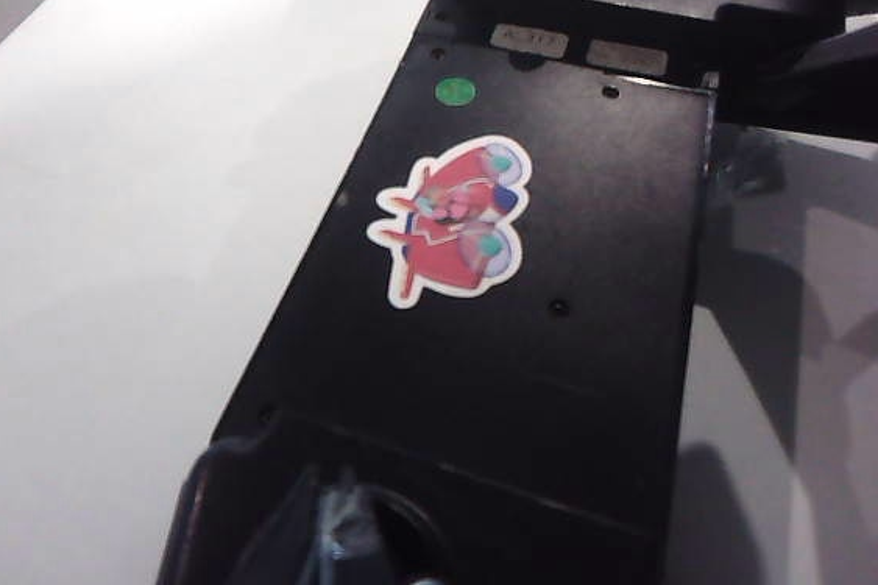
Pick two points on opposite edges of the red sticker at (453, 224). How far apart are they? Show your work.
Actual size ≈ 3.3 cm
Endpoints: (388, 246), (527, 200)
Size in pixels = sqrt((527 - 388)^2 + (246 - 200)^2) = 146 px
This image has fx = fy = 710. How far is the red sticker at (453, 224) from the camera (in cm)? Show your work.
Distance from the camera = focal length * actual size / size in pixels = 710 * 3.3 / 146 = 16.0 cm
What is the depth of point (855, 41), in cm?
16.7
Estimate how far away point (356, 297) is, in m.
0.142
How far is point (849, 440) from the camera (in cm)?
16.5
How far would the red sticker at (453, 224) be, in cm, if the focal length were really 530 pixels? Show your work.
Distance from the camera = focal length * actual size / size in pixels = 530 * 3.3 / 146 = 12.0 cm
